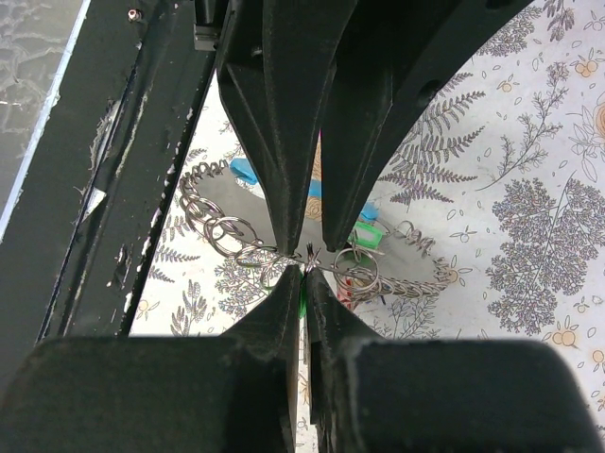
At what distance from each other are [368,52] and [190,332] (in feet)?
0.800

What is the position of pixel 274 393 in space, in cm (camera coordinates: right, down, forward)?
(-0.4, 2.3, 5.2)

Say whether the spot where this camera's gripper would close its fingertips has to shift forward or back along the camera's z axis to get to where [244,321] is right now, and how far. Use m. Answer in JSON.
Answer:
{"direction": "back", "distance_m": 0.059}

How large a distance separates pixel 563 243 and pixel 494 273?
0.059 meters

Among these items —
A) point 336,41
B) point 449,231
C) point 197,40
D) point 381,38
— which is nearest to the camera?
point 336,41

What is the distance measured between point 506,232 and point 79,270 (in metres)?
0.341

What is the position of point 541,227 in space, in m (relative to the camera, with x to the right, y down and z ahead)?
(0.183, -0.002, 0.286)

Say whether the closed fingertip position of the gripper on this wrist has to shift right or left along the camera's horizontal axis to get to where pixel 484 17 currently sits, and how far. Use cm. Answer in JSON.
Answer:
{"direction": "right", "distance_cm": 4.6}

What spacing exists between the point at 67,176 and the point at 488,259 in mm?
347

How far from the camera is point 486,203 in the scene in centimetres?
29.1

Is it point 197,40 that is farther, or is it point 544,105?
point 544,105

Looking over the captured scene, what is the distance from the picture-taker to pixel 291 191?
13.2 cm

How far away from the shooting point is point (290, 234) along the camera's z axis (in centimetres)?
14.7

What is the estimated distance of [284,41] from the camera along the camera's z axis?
88 millimetres

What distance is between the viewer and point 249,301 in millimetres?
289

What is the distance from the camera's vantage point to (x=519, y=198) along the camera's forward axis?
0.951 ft

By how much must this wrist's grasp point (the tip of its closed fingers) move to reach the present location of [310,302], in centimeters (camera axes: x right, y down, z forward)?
(0.2, 0.2, -4.5)

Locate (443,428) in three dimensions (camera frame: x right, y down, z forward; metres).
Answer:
(0.011, 0.016, 0.030)

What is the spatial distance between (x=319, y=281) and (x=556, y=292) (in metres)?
0.244

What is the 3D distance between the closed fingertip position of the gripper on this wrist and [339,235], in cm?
2.4

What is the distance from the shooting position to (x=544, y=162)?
29.3 cm

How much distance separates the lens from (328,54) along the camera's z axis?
0.094 meters

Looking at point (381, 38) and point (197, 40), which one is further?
point (197, 40)

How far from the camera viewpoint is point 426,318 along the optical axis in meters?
0.281

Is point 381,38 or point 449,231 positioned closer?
point 381,38

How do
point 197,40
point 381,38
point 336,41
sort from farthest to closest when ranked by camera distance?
point 197,40 → point 381,38 → point 336,41

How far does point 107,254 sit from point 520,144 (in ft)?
1.135
